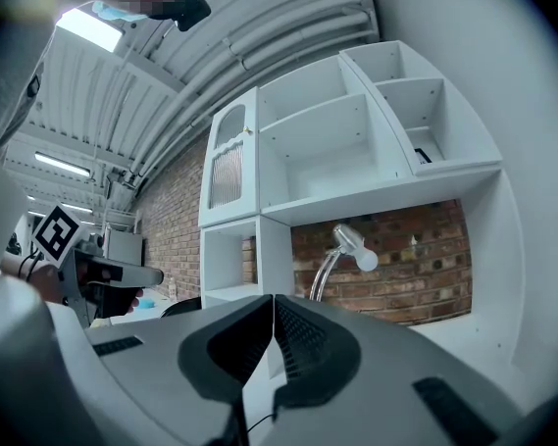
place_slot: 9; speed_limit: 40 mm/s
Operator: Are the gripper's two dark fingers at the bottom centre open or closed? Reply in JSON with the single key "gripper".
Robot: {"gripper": "closed"}
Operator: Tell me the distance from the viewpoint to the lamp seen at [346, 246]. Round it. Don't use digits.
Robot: thirty centimetres
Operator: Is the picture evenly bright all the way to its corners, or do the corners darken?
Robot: The corners darken.
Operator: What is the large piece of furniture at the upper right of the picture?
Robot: It is a white shelving unit with open compartments.
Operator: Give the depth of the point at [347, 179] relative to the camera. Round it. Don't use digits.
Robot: fifty-five centimetres
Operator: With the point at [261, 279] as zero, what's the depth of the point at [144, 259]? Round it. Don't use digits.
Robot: one hundred thirty-three centimetres
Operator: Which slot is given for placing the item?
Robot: The item should be placed in slot 9.
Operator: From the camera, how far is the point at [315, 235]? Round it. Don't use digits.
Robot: sixty-four centimetres
